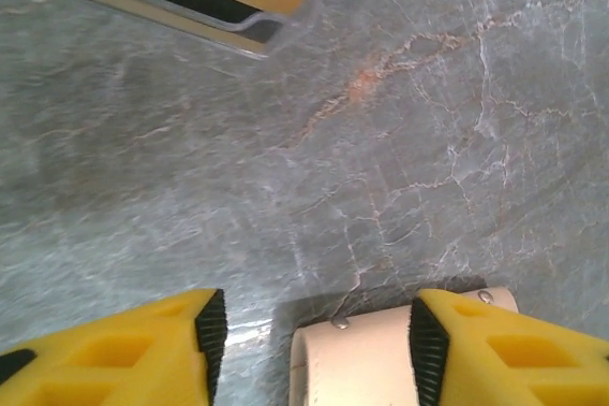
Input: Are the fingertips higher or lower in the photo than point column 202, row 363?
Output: In the photo, the fingertips appear higher than point column 202, row 363.
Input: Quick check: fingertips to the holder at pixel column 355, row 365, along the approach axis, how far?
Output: Around 3cm to go.
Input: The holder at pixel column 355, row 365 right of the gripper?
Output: Yes
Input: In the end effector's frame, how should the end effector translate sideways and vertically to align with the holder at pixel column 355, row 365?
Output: Move the gripper 1cm to the right and 6cm down.
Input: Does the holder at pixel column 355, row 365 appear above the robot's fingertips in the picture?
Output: No.
